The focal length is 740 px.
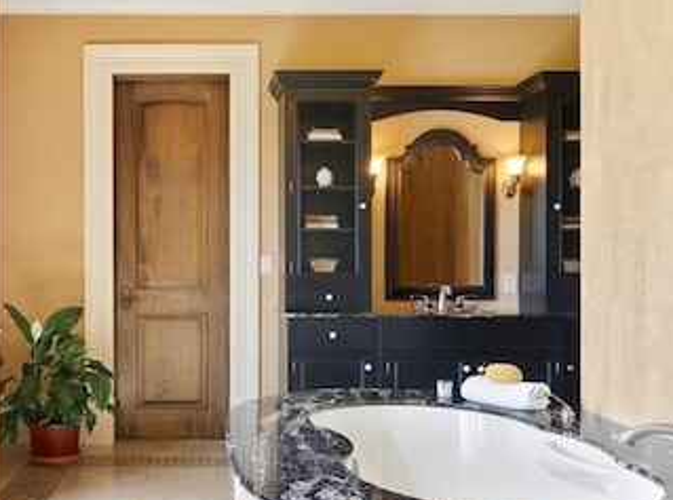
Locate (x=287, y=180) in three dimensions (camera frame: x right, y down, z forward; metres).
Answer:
(-0.30, -0.42, 4.54)

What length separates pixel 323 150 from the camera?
4.56 m

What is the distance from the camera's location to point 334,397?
2.93 m

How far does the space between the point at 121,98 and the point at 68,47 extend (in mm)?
433

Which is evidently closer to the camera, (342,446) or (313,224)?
(342,446)

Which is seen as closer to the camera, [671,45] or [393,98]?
[671,45]

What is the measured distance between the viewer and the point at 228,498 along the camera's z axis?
365 centimetres

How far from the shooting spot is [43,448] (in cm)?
428

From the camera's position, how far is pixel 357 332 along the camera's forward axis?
168 inches

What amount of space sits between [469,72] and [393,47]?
514 mm

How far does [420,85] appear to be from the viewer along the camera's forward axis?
15.8 ft

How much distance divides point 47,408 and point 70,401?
194 mm

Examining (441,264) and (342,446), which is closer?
(342,446)

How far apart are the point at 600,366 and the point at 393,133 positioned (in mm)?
2489

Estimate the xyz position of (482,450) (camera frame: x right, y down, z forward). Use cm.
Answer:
(52, 72, 263)

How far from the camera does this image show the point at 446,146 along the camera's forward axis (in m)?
4.80

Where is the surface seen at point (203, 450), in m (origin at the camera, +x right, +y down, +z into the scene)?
(-0.83, 1.25, 4.54)

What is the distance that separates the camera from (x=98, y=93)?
470 cm

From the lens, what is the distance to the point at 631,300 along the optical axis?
8.15 ft

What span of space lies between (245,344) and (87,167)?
1494 mm

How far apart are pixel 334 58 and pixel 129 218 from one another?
1672 millimetres
